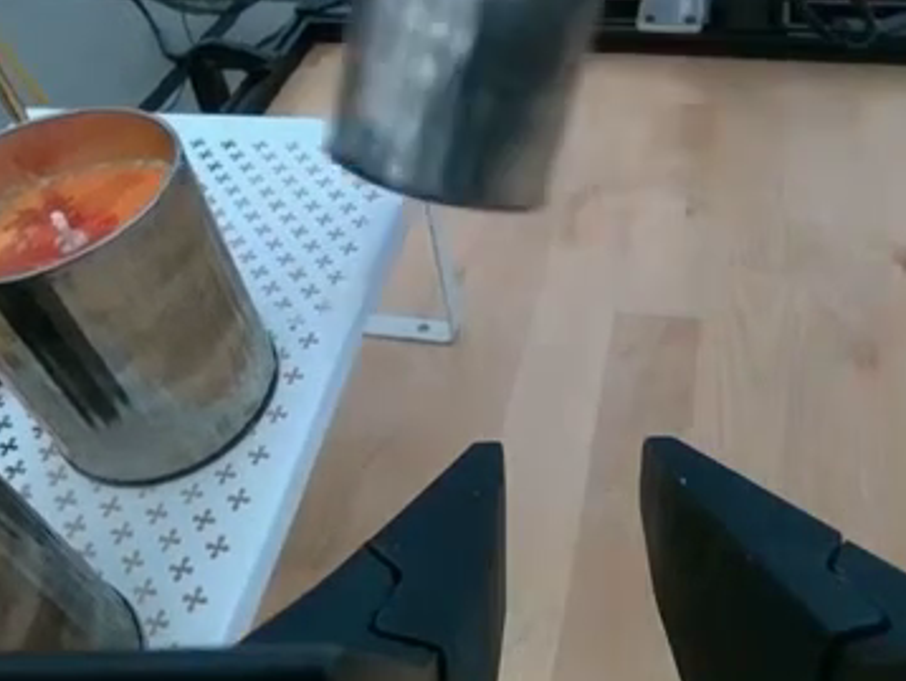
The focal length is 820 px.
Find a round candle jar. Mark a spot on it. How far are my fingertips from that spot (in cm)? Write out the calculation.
Where the fingertips would meet: at (566, 468), depth: about 11.0 cm
Round candle jar: at (160, 365), depth: about 22.7 cm
Ahead = object depth - fingertip depth = 22.7 - 11.0 = 11.7 cm
Right of the fingertips: about -10.1 cm
Down from the fingertips: about -0.8 cm
Distance = sqrt(ahead^2 + right^2 + down^2) = sqrt(11.7^2 + (-10.1)^2 + (-0.8)^2) = 15.5 cm
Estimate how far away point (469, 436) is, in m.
0.42
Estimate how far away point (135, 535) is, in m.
0.24
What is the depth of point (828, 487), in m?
0.39
